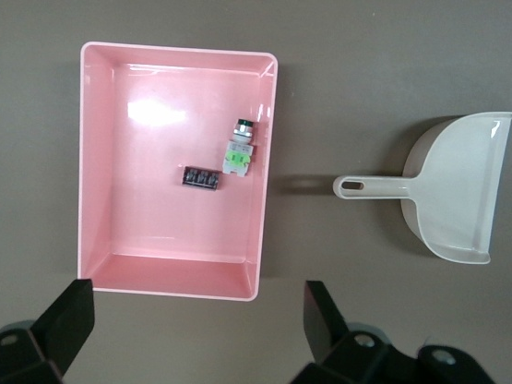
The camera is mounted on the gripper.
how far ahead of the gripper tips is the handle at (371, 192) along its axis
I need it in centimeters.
32.4 cm

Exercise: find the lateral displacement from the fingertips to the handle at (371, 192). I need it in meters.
right 0.214 m

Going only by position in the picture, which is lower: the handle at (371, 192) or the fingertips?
the fingertips

